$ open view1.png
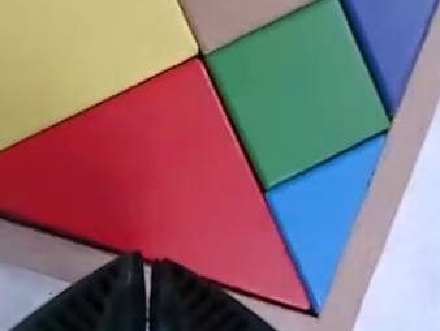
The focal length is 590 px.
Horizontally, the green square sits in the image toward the right.
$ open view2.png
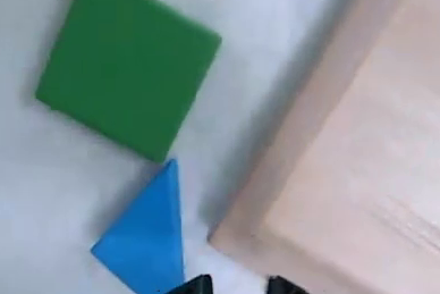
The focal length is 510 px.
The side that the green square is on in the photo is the left.
